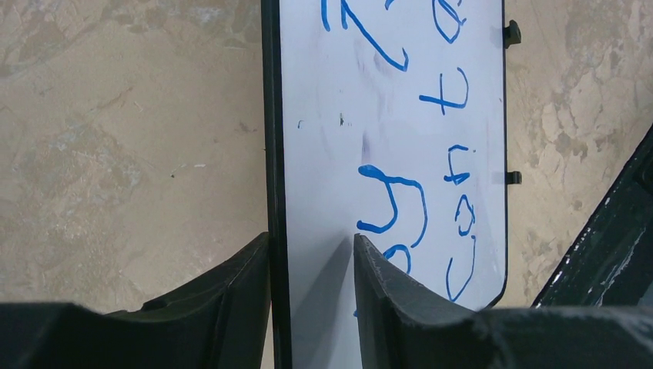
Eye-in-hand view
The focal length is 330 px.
> How far should the end effector advance along its axis to be level with the whiteboard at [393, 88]?
8.3 centimetres.
> Sideways adjustment for the whiteboard?
Right: 4.2 centimetres.
